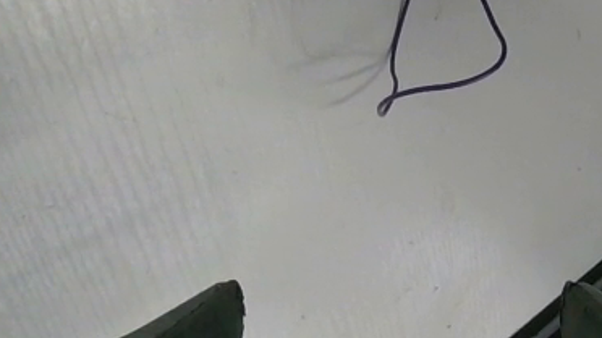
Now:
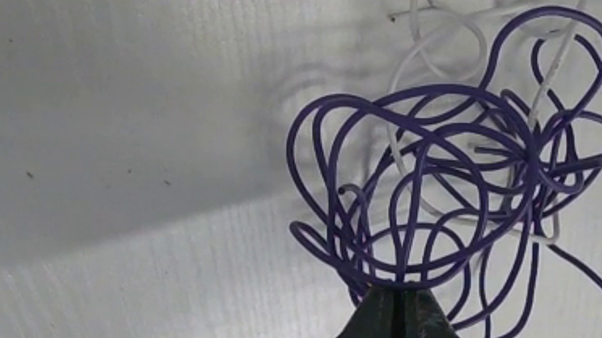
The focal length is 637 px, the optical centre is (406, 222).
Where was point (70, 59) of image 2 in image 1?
out of view
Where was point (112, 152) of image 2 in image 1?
out of view
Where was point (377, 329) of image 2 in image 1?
on the gripper
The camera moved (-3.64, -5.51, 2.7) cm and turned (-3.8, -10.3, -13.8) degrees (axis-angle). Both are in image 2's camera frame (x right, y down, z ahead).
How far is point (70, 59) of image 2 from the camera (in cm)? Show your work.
Match in image 1: out of view, so can't triangulate
Depth by eye ≈ 13.0 cm
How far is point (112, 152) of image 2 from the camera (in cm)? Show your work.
Match in image 1: out of view, so can't triangulate
Depth by eye ≈ 14.3 cm
